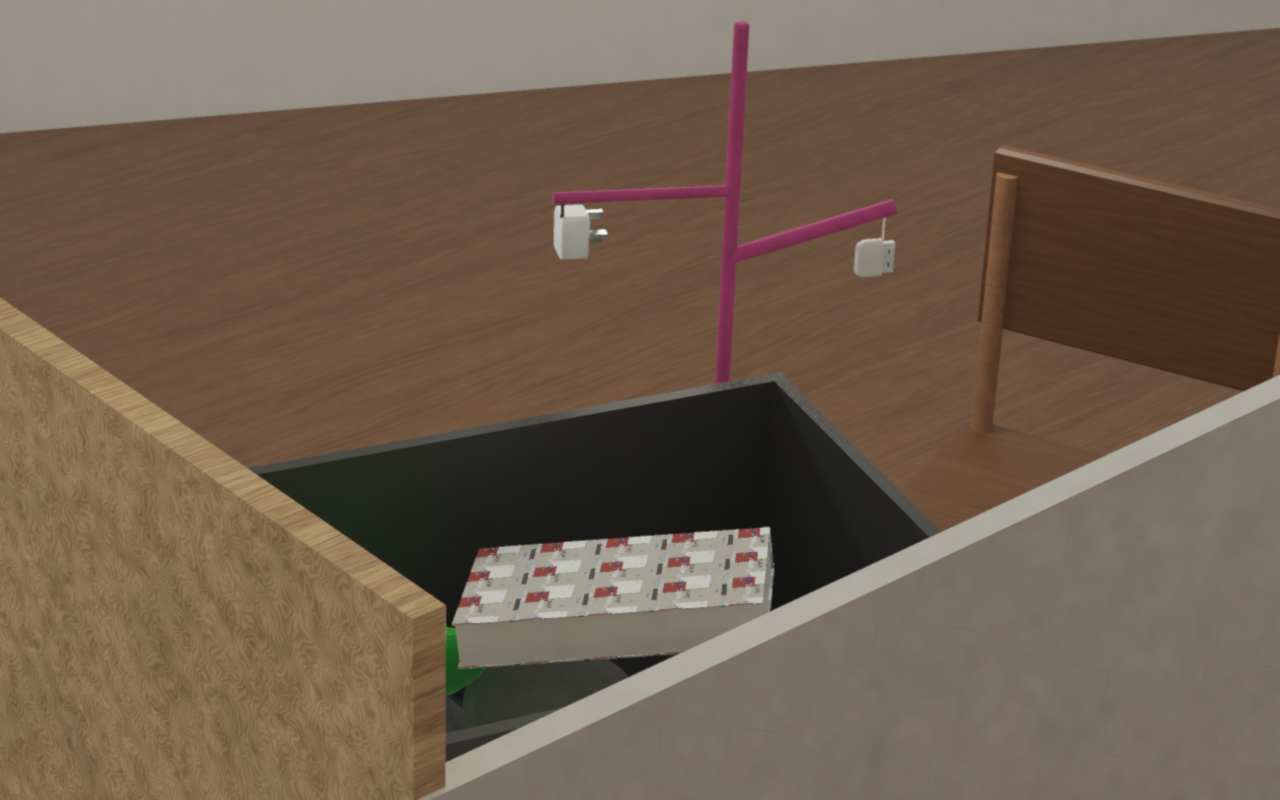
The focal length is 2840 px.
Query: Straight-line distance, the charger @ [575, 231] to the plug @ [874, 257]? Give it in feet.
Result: 0.9
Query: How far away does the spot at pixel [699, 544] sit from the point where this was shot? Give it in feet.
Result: 7.1
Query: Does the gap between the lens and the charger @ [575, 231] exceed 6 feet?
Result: Yes
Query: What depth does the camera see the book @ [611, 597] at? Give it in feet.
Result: 6.9
